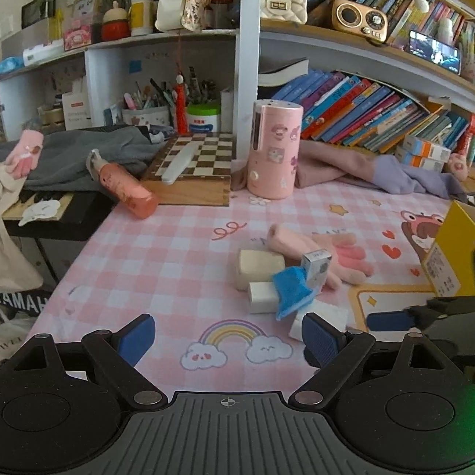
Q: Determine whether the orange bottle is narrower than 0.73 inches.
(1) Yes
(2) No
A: (2)
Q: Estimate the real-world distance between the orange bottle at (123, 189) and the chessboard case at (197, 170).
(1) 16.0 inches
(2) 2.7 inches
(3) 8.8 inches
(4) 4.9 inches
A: (4)
